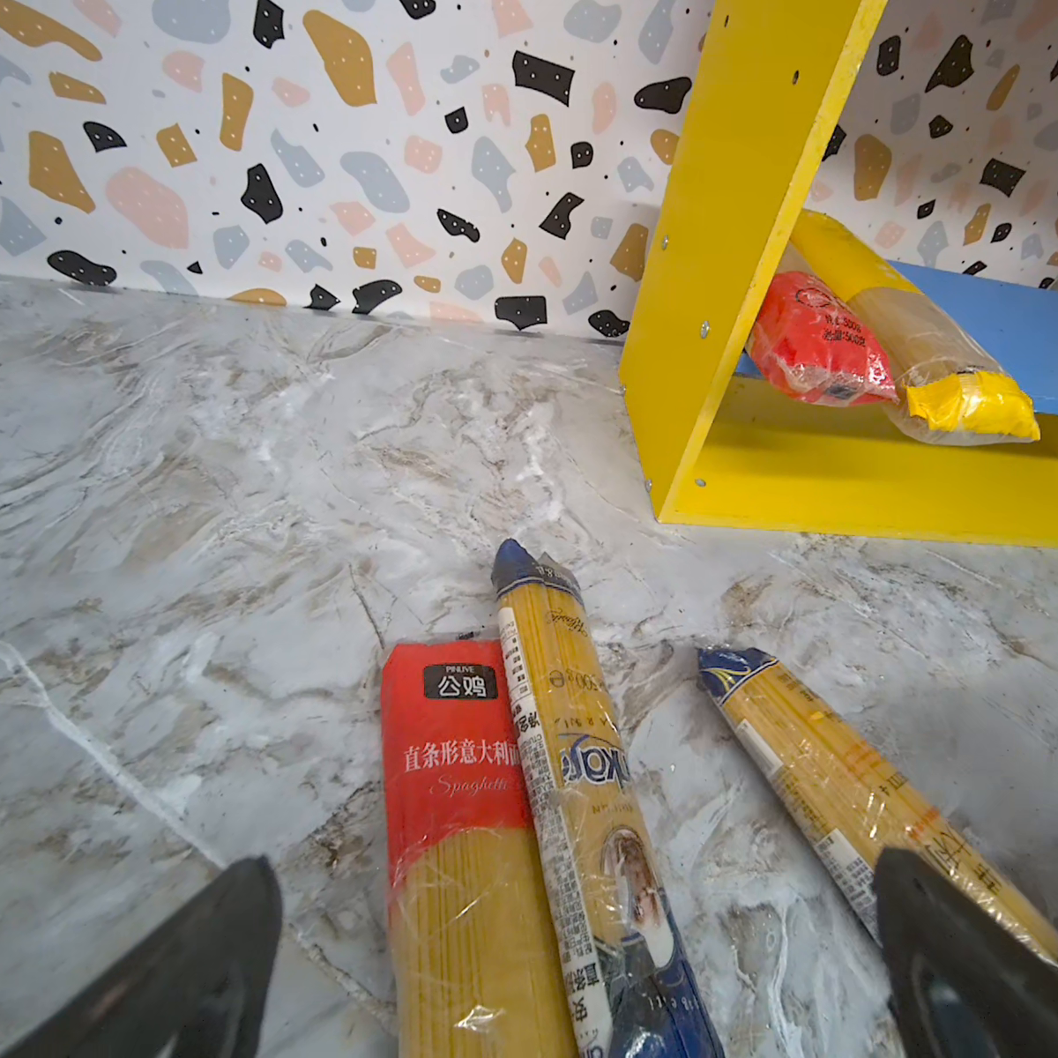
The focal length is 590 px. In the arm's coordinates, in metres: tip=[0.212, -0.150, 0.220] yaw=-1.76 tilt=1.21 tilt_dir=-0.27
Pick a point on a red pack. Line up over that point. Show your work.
Red pack: at (817, 354)
Spot straight below the gripper: (464, 1052)
Offset right in the image ≈ 0.145 m
Offset up in the image ≈ 0.269 m
Image right, in the arm's axes = (cos(yaw), sin(yaw)) = (cos(-1.76), sin(-1.76)) = (-0.188, -0.982)
Image up, in the arm's axes = (-sin(yaw), cos(yaw)) = (0.982, -0.188)
Move = offset right × image right + offset up × image up = 0.145 × (-0.188, -0.982) + 0.269 × (0.982, -0.188) = (0.237, -0.193) m
New position = tip + move = (0.212, -0.150) + (0.237, -0.193) = (0.449, -0.343) m
Distance to move = √(0.237² + (-0.193)²) = 0.306 m
Lined up before moving (within 0.02 m)? 0.306 ≥ 0.02, so no
